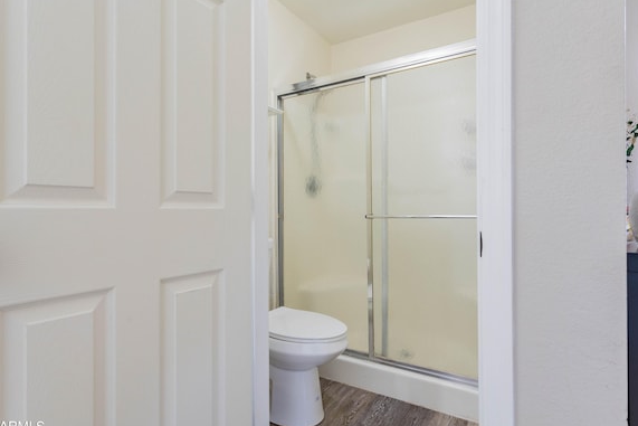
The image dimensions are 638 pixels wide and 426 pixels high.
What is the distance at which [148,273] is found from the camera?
801mm

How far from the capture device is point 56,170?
0.66 meters

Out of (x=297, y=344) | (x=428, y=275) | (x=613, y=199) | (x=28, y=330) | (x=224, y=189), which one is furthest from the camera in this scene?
(x=428, y=275)

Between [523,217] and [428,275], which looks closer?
[523,217]

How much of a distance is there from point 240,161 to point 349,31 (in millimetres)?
2235

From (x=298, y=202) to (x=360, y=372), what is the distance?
117 cm

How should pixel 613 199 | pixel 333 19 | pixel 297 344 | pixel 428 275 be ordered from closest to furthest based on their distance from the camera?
pixel 613 199, pixel 297 344, pixel 428 275, pixel 333 19

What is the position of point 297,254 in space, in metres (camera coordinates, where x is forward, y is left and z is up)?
(2.47, 0.15, -0.30)

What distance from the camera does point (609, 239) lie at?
0.74 meters

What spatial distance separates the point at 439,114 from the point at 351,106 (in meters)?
0.58

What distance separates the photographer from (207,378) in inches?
36.7

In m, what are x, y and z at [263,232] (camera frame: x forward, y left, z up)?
(1.12, 0.18, -0.06)

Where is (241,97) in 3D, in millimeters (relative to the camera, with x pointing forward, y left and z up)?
(1035, 233, 348)

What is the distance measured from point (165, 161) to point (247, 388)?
71 centimetres

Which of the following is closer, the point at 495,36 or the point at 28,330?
the point at 28,330

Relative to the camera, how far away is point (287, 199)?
8.05ft

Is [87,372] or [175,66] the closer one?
[87,372]

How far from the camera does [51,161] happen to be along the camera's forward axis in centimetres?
65

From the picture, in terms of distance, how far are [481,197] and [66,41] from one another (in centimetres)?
97

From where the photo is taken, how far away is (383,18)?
258 centimetres

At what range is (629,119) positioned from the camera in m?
1.32

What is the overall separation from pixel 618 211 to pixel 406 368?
1.53m

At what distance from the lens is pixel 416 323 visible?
7.08 feet
